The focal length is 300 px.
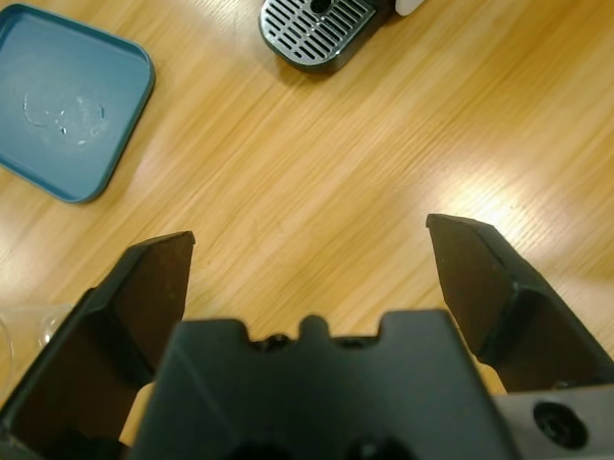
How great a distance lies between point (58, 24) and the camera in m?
0.336

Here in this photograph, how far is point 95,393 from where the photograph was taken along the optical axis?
0.068 m

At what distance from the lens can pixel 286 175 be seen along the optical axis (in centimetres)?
27.7

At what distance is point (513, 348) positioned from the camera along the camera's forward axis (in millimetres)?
76

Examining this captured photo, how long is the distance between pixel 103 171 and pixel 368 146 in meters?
0.257

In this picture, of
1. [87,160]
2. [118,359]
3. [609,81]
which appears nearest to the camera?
[118,359]

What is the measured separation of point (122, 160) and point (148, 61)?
97 mm

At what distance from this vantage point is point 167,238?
0.337 feet

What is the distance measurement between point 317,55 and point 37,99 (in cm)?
30.5

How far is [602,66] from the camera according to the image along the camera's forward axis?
0.242 meters

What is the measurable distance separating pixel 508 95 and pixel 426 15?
99 millimetres

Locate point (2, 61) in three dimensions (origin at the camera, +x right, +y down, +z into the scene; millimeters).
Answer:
(-345, -191, 345)

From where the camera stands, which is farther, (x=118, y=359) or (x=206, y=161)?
(x=206, y=161)

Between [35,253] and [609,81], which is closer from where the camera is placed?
[609,81]

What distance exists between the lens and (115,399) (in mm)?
75

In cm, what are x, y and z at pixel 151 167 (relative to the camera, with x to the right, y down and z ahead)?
(-15.1, -6.0, 30.1)

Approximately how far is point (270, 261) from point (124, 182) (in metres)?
0.167

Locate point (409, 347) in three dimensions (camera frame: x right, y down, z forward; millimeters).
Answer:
(17, 20, 50)

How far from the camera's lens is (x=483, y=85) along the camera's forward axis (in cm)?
25.7

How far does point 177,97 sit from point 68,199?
5.91 inches

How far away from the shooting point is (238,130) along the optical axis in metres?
0.290

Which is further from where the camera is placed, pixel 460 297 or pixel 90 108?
pixel 90 108

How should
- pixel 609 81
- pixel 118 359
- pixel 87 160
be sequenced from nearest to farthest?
pixel 118 359 → pixel 609 81 → pixel 87 160
